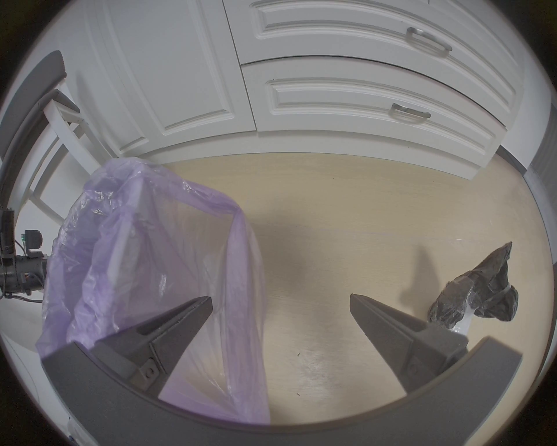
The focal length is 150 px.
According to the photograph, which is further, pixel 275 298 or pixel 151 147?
pixel 151 147

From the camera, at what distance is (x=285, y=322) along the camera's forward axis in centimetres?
22.2

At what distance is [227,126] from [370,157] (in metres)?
0.437

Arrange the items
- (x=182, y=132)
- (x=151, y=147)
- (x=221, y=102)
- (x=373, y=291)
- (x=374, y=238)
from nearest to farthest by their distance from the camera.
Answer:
1. (x=373, y=291)
2. (x=374, y=238)
3. (x=221, y=102)
4. (x=182, y=132)
5. (x=151, y=147)

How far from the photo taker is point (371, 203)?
0.314m

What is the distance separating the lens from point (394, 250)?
25.1cm

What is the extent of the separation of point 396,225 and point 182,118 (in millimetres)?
653

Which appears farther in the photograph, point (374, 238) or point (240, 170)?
point (240, 170)

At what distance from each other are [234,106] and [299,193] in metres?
0.289

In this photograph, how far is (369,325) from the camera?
0.218 feet

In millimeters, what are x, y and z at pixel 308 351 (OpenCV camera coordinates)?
(48, 204, 192)

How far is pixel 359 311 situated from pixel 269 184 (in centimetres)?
35.3

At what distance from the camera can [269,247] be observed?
0.296 m

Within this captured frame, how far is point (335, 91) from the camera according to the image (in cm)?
25.6

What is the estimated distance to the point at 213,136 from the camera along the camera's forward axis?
421mm

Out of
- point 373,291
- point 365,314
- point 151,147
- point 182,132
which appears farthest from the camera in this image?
point 151,147

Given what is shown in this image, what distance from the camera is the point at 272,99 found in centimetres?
30.2

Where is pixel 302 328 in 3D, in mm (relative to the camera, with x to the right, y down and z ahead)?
(40, 171, 213)

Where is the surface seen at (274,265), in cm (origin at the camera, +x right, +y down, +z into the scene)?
(-0.8, 7.9, 27.6)

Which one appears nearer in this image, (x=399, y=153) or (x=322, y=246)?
(x=322, y=246)

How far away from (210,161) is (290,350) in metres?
0.581

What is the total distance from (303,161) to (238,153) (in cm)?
22.2

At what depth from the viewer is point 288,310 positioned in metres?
0.232
